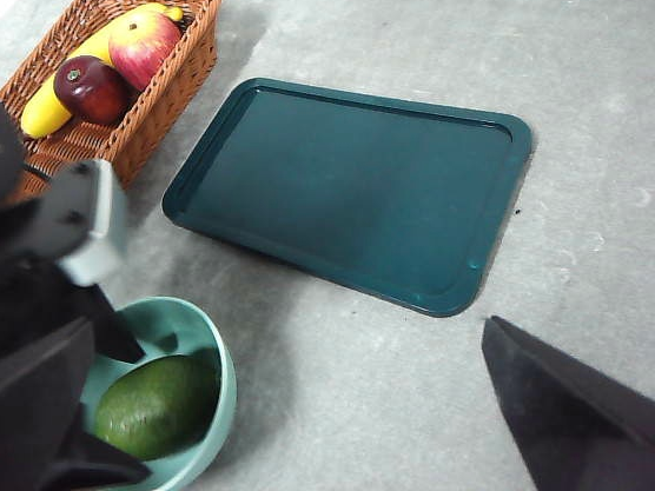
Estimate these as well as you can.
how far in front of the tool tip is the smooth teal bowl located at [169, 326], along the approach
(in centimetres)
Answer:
Approximately 20.0 centimetres.
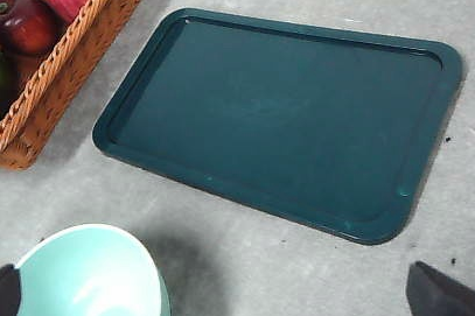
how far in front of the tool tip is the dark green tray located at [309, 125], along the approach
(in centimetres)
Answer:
Approximately 26.6 centimetres.
